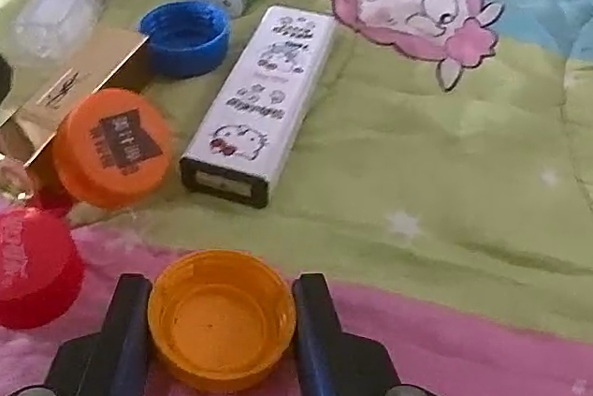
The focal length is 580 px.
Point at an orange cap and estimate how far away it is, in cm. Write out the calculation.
Location: (108, 153)
Edge pixels: (58, 175), (165, 122)
Span in the image = √((165 − 58)² + (175 − 122)²) = 119 px
True span ≈ 3.1 cm
Depth = focal length × true span / span in the image = 580 × 3.1 / 119 = 15.1 cm
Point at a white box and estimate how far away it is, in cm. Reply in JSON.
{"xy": [234, 156], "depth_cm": 15.0}
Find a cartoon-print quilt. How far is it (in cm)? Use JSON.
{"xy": [571, 203], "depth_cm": 14.9}
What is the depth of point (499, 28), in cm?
20.8
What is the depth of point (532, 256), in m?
0.138
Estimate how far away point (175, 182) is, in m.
0.159
